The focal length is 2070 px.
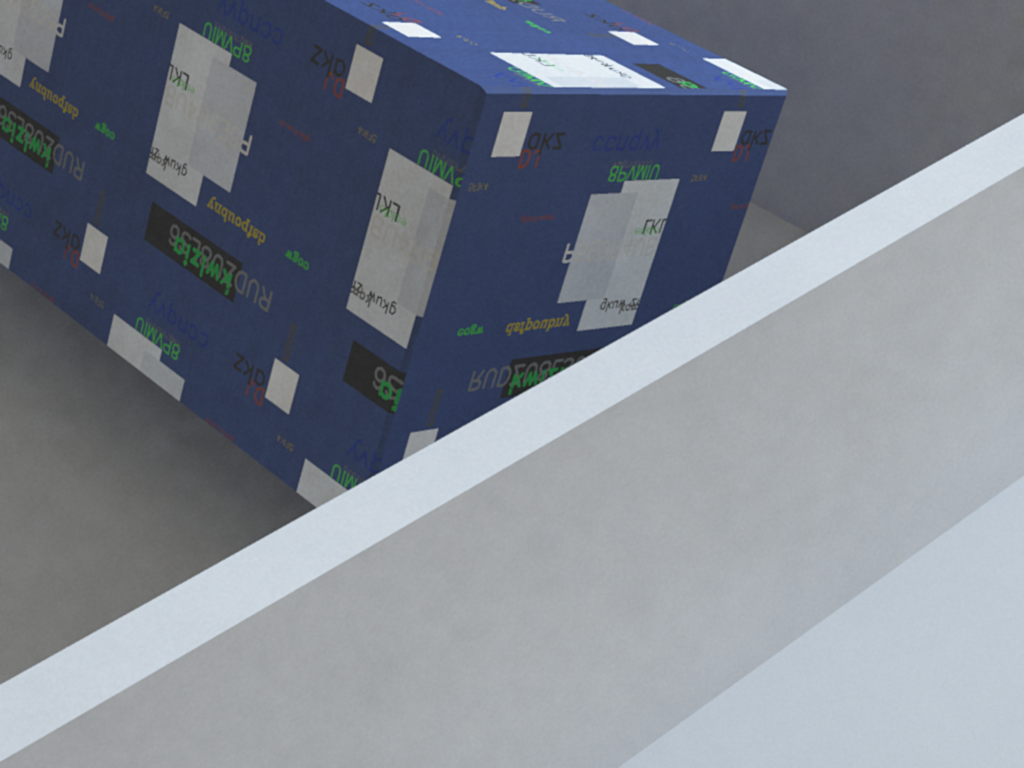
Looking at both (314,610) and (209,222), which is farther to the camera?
(209,222)

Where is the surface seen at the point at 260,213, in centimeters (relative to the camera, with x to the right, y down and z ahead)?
(-4.0, -2.7, 33.0)

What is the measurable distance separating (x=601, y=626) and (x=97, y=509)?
109 millimetres

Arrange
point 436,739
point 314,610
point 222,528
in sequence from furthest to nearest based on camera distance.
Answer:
point 222,528, point 436,739, point 314,610

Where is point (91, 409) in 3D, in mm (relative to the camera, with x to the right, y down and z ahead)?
(-79, 5, 389)

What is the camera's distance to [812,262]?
0.303m

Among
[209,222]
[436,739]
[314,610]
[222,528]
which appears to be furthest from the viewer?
[222,528]

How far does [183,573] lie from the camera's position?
35.3 cm

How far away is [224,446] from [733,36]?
14.0 cm

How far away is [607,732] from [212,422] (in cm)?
8.4

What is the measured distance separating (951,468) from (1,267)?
0.197m

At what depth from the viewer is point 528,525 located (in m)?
0.275

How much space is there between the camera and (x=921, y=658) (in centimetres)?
34.5

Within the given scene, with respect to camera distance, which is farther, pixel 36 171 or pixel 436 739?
pixel 36 171

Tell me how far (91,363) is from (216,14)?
0.308ft

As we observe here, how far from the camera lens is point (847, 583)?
1.153 ft

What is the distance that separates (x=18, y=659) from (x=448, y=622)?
9.7cm

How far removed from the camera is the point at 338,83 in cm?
31.5

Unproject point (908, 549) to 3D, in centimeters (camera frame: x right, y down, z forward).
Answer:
(6.9, 2.9, 36.2)

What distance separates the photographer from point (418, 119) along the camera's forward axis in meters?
0.304

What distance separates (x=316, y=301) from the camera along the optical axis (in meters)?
0.323

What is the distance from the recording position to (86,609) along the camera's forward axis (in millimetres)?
346
